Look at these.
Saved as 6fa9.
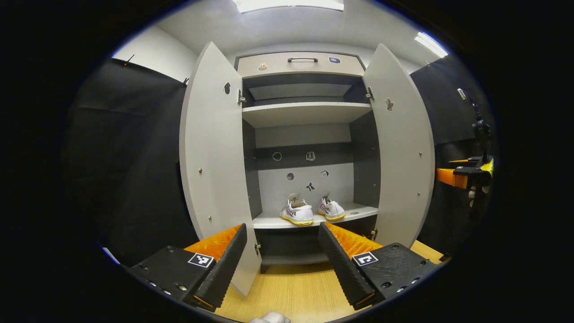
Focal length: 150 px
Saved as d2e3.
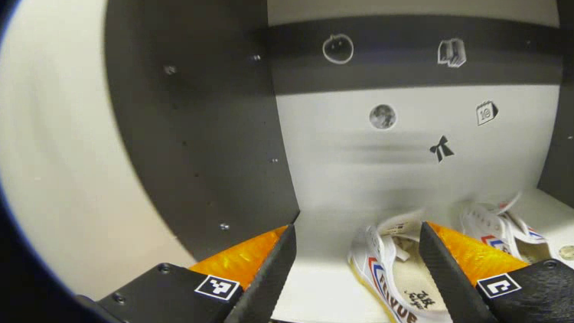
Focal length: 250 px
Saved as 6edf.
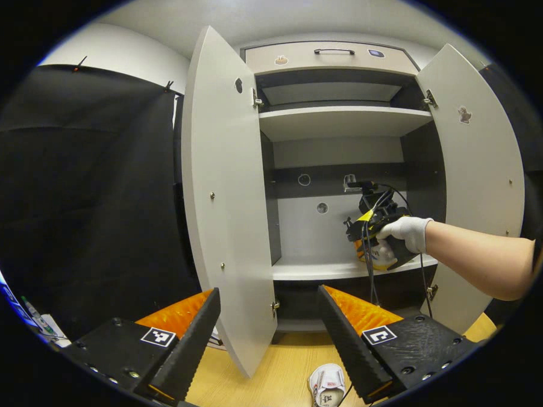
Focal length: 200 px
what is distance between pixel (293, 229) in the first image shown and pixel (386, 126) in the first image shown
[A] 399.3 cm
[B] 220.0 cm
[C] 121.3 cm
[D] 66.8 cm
D

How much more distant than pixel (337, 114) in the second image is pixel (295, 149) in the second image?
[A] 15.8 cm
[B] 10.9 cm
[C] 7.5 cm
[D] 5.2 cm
D

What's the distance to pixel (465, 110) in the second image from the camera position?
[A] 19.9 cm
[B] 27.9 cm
B

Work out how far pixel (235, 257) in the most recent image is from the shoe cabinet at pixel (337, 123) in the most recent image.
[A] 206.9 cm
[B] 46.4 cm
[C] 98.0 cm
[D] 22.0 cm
B

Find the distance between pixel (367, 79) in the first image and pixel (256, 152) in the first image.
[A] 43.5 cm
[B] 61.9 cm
B

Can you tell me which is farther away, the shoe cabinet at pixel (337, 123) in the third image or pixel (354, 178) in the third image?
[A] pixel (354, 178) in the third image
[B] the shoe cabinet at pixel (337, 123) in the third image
A

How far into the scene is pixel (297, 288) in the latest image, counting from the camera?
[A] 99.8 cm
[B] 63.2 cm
B

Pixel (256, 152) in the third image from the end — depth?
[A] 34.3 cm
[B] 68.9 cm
B

